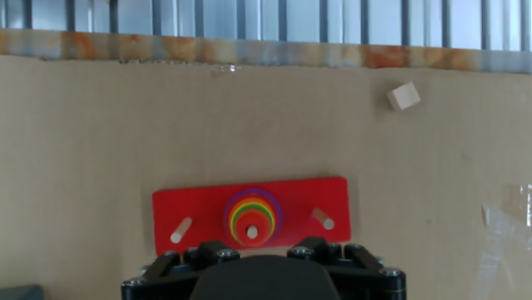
Q: Would pulling the small wooden cube seen at (404,97) toward the tiny red Hanoi block seen at (257,215) mean dragging it to the left in the image?
A. yes
B. no
A: A
Q: In a left-to-right mirrored copy of this picture, which half holds the small wooden cube seen at (404,97): left or right?
A. right
B. left
A: B
